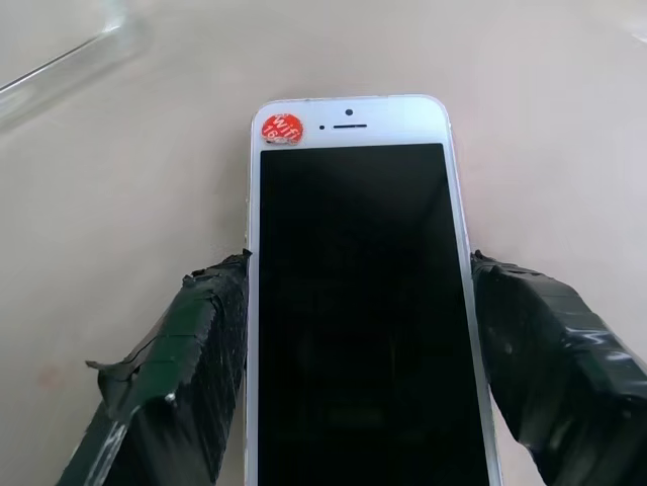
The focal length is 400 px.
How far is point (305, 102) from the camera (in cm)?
11.5
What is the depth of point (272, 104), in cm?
11.4
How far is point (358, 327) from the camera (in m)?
0.093
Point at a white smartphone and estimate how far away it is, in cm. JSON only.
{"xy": [353, 305], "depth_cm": 9.5}
